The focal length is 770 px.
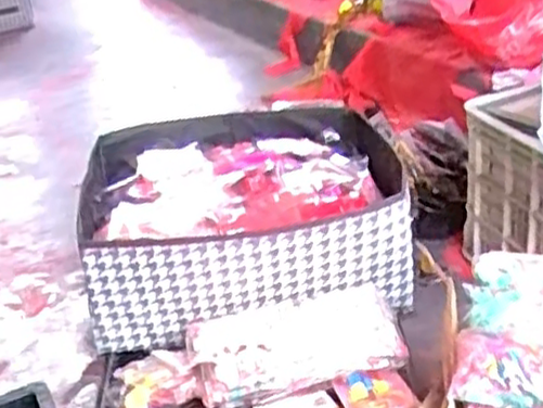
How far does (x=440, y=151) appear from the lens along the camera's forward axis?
1.798 m

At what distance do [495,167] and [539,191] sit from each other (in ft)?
0.408

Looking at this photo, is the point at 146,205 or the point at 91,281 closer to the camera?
the point at 91,281

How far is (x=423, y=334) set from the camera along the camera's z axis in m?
1.250

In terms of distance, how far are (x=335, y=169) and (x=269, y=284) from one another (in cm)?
20.3

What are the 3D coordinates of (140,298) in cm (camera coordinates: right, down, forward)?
(-15.7, 11.3, 92.0)

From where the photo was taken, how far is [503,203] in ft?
4.252

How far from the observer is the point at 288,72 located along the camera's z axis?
2599 mm

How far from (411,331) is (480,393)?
0.503 meters

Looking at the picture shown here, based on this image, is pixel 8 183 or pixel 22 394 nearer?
pixel 22 394

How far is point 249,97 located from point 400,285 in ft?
6.682

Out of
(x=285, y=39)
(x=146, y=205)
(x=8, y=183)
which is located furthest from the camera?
(x=285, y=39)

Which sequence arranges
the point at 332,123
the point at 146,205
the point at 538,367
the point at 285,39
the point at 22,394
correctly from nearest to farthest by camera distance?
the point at 538,367
the point at 22,394
the point at 146,205
the point at 332,123
the point at 285,39

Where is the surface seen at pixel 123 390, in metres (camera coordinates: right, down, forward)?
(-0.172, 0.215, 0.893)

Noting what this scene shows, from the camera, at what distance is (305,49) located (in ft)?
8.184

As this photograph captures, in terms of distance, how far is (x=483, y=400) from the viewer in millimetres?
741

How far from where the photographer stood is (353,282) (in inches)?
36.91

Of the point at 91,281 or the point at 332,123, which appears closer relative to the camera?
the point at 91,281

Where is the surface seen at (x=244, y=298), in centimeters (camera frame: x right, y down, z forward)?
(-3.3, 11.4, 92.6)

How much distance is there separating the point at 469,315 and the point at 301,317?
0.193 meters

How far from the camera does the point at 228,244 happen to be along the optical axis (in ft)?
2.854

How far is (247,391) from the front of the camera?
2.796 feet

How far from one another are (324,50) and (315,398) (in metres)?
1.627
